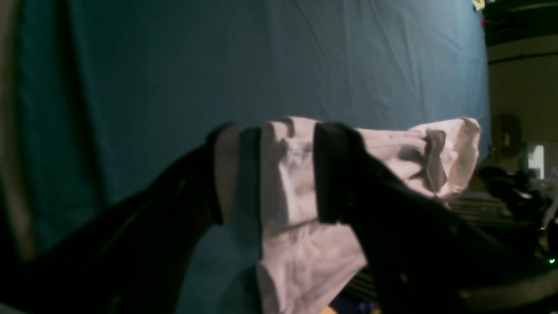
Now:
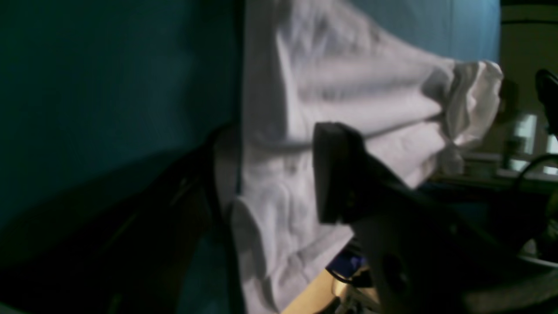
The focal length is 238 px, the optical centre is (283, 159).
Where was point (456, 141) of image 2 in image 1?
[439, 193]
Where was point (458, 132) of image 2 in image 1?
[440, 185]
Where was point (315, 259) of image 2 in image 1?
[316, 301]
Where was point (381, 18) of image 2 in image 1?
[354, 119]
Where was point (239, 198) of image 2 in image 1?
[261, 262]
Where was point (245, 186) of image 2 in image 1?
[264, 253]
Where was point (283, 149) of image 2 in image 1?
[287, 228]
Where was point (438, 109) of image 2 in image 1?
[418, 168]
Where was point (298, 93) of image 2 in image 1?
[294, 191]
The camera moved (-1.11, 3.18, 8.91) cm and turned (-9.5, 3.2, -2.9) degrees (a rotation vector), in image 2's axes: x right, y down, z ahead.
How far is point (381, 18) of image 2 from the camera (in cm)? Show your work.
In image 1: (354, 119)
Lens distortion: small
Corrected for the turn = (354, 119) rotated by (9.5, -3.2, 2.9) degrees = (345, 81)
Shift in y = 81 − 18 = 63 px
Pixels from centre = 81 − 159 = -78 px
Depth = (focal length × move down − pixels from centre × move ahead) / shift = (238 × 3.18 − (-78) × 8.91) / 63 = (756.84 − (-694.98)) / 63 = 1451.82 / 63 = 23.0 cm
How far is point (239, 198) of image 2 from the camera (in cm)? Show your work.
In image 1: (261, 262)
Lens distortion: small
Corrected for the turn = (261, 262) rotated by (9.5, -3.2, 2.9) degrees = (245, 217)
Shift in y = 217 − 198 = 19 px
Pixels from centre = 217 − 159 = 58 px
Depth = (focal length × move down − pixels from centre × move ahead) / shift = (238 × 3.18 − 58 × 8.91) / 19 = (756.84 − 516.78) / 19 = 240.06 / 19 = 12.6 cm
